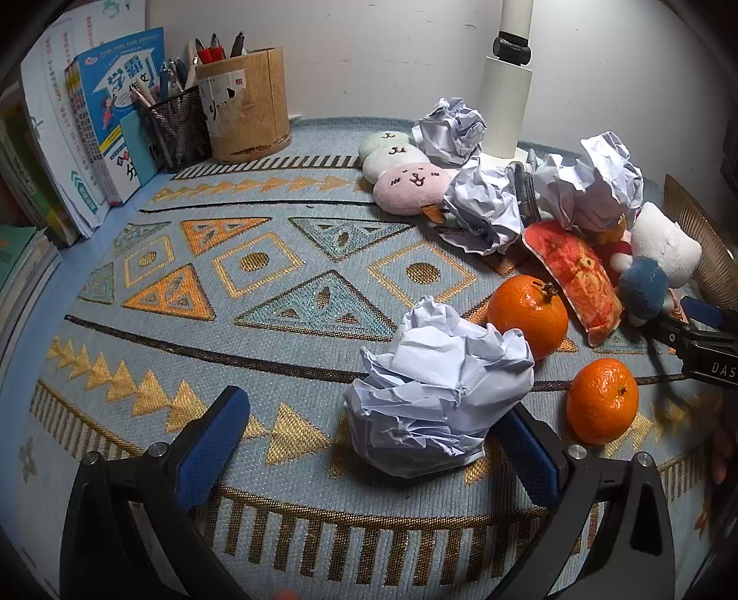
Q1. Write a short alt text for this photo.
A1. A gripper reaches toward a crumpled piece of white paper on a patterned cloth, with oranges, soft toys and books nearby.

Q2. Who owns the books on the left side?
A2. The photo doesn't show who owns the books, so I can't tell.

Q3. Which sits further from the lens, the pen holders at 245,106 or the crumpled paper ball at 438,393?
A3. The pen holders

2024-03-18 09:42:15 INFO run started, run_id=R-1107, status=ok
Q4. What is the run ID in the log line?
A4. R-1107

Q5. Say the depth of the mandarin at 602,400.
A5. 8.6 centimetres

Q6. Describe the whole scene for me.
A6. A table covered with a grey-blue cloth with gold and orange geometric patterns holds crumpled white paper, two small orange fruits and some soft toys. Books and two containers of pens stand at the back left, and a white post rises against the pale wall. Dark gripper jaws with blue pads reach in from the bottom.

